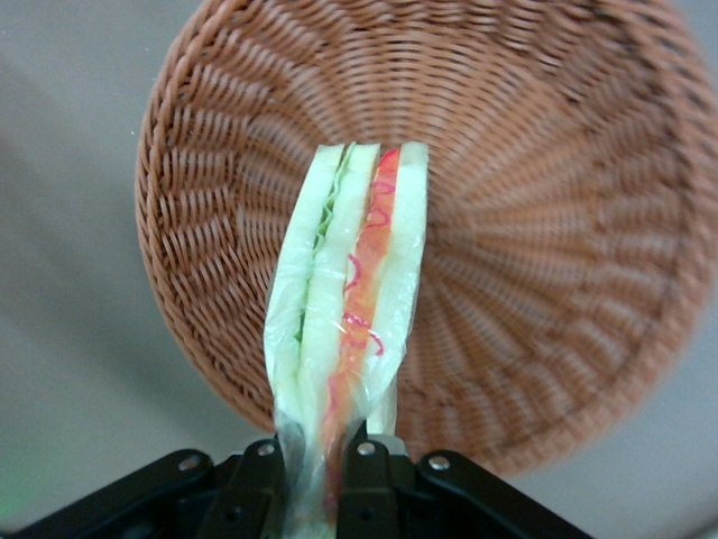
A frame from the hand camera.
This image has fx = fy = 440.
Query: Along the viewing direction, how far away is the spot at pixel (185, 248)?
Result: About 0.260 metres.
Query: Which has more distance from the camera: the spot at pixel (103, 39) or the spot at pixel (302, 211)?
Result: The spot at pixel (103, 39).
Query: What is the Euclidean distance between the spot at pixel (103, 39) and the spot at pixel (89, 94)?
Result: About 0.036 metres.
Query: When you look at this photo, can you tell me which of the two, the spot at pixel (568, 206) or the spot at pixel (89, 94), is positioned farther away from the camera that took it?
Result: The spot at pixel (89, 94).
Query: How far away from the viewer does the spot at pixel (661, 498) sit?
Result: About 0.290 metres.
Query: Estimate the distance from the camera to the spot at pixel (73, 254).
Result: About 0.324 metres.
